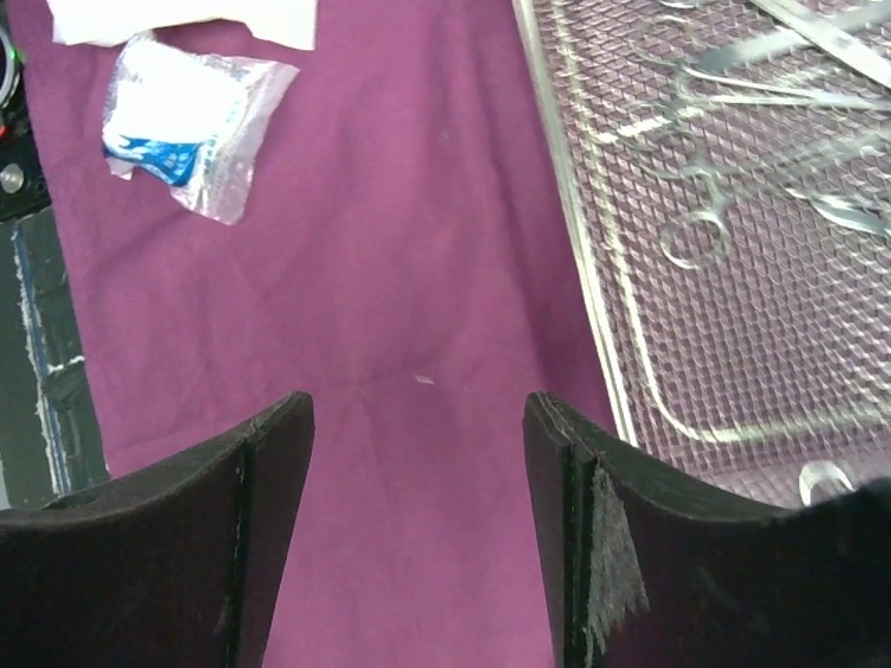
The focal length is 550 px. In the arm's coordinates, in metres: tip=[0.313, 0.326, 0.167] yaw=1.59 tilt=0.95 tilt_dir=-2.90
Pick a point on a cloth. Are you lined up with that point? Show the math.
Cloth: at (394, 279)
Going straight down, the gripper lands at: (505, 380)
Gap right in the image ≈ -0.062 m
Gap up in the image ≈ 0.056 m
Image right, in the arm's axes = (cos(yaw), sin(yaw)) = (cos(1.59), sin(1.59)) = (-0.019, 1.000)
Image up, in the arm's axes = (-sin(yaw), cos(yaw)) = (-1.000, -0.019)
Move = gap right × image right + gap up × image up = -0.062 × (-0.019, 1.000) + 0.056 × (-1.000, -0.019) = (-0.055, -0.063) m
Target = tip + move = (0.313, 0.326) + (-0.055, -0.063) = (0.258, 0.263) m
Distance to move = √((-0.055)² + (-0.063)²) = 0.084 m
Lined up (within 0.02 m)? 0.084 ≥ 0.02, so no
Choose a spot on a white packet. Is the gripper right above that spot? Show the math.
White packet: at (187, 114)
Going straight down, the gripper lands at: (505, 380)
Gap right in the image ≈ -0.174 m
Gap up in the image ≈ 0.150 m
Image right, in the arm's axes = (cos(yaw), sin(yaw)) = (cos(1.59), sin(1.59)) = (-0.019, 1.000)
Image up, in the arm's axes = (-sin(yaw), cos(yaw)) = (-1.000, -0.019)
Move = gap right × image right + gap up × image up = -0.174 × (-0.019, 1.000) + 0.150 × (-1.000, -0.019) = (-0.147, -0.177) m
Target = tip + move = (0.313, 0.326) + (-0.147, -0.177) = (0.166, 0.149) m
Distance to move = √((-0.147)² + (-0.177)²) = 0.230 m
Lined up (within 0.02 m)? 0.230 ≥ 0.02, so no
